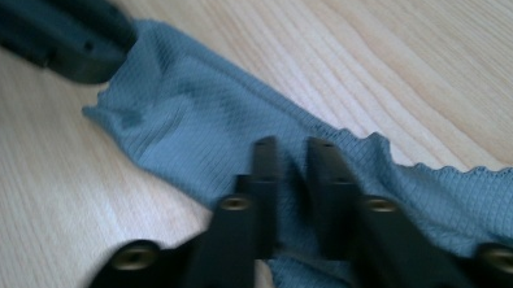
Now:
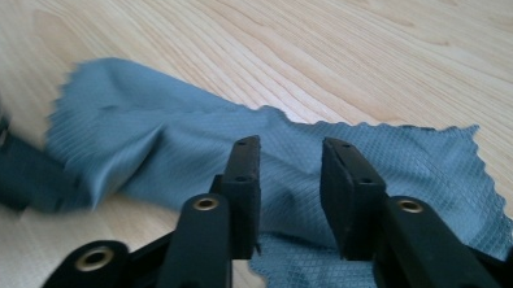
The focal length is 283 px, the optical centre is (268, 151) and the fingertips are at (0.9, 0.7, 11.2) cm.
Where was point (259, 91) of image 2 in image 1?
[339, 96]
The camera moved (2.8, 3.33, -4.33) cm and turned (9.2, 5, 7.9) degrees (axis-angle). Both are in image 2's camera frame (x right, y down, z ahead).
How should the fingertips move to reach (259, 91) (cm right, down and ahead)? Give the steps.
Match in image 1: (339, 96)
Lens distortion: small
Without the rotation = (339, 96) rotated by (-9.2, -5, -7.9) degrees = (307, 135)
Shift in x = 307 − 259 = 48 px
Pixels from centre = 307 − 268 = 39 px
Depth = (focal length × move right − pixels from centre × move ahead) / shift = (283 × 2.8 − 39 × (-4.33)) / 48 = (792.4 − (-168.87)) / 48 = 961.27 / 48 = 20.0 cm
Right of the camera = (x − centre x) × depth / focal length = (259 − 268) × 20.0 / 283 = -0.6 cm
Down from the camera = (y − centre y) × depth / focal length = (91 − 151) × 20.0 / 283 = -4.2 cm
Offset = (right, down, depth) − fingertips = (-0.6, -4.2, 20.0) − (0.9, 0.7, 11.2) = (-1.5, -4.9, 8.8) cm
Between the fingers? no
